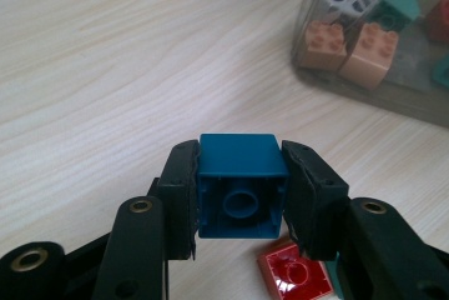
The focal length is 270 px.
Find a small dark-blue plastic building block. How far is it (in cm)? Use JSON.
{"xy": [241, 173], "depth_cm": 9.4}
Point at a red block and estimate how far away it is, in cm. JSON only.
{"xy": [294, 276], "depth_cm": 16.0}
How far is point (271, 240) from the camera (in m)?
0.184
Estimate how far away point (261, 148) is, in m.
0.116
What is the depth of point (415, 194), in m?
0.207
